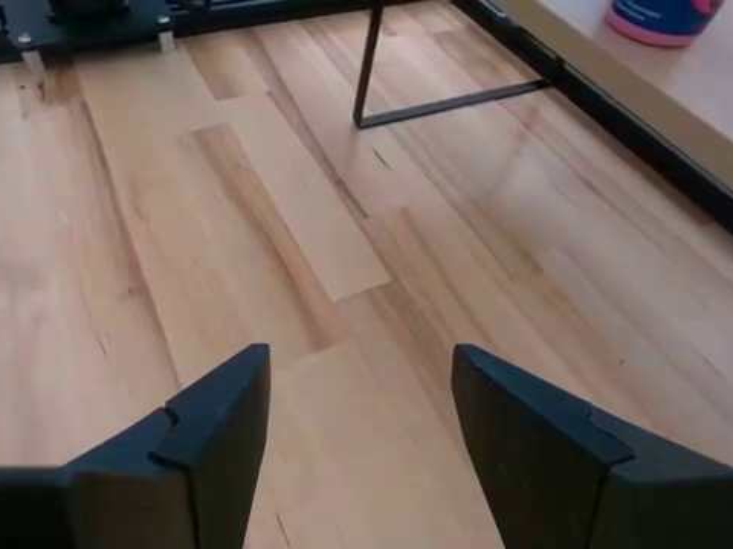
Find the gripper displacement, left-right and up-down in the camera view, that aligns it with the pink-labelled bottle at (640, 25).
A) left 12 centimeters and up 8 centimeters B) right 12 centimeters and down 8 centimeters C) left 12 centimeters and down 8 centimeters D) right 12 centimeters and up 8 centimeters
D) right 12 centimeters and up 8 centimeters
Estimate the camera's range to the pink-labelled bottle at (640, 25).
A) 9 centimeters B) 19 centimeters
B) 19 centimeters
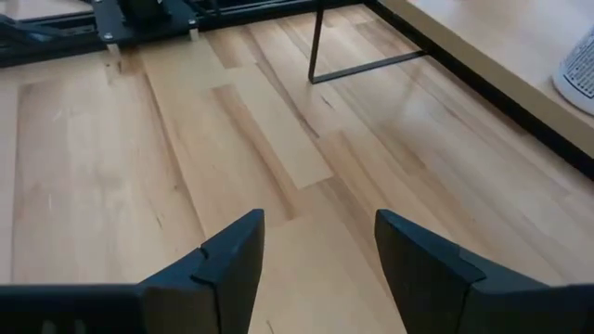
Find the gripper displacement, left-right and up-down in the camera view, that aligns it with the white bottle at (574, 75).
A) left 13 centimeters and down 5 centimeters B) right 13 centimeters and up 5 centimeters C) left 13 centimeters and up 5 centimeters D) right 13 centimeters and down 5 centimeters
B) right 13 centimeters and up 5 centimeters
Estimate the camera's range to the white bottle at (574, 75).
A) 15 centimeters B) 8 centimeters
A) 15 centimeters
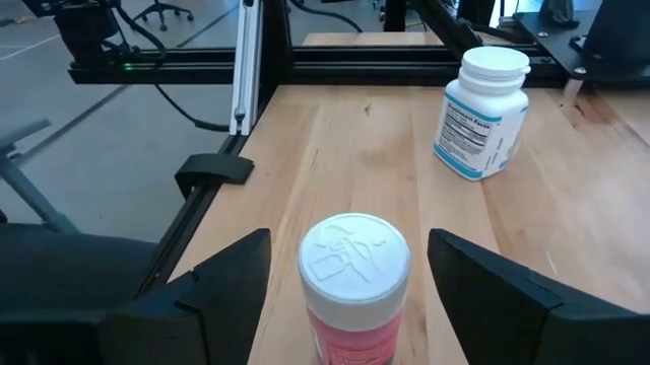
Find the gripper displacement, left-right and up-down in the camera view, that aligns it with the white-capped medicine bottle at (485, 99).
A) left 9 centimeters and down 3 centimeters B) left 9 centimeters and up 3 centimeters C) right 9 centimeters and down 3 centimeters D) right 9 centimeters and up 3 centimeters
D) right 9 centimeters and up 3 centimeters
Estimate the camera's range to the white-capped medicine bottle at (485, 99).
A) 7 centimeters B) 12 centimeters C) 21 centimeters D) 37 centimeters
C) 21 centimeters
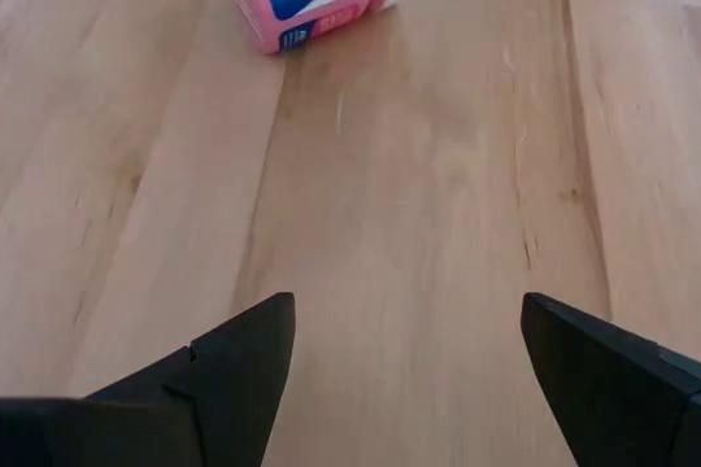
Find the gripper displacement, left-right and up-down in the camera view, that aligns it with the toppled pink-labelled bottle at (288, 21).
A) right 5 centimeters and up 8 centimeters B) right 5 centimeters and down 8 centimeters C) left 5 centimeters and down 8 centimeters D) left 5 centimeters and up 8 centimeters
D) left 5 centimeters and up 8 centimeters
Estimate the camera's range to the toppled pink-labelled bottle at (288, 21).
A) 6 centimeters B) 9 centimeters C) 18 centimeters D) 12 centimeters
C) 18 centimeters
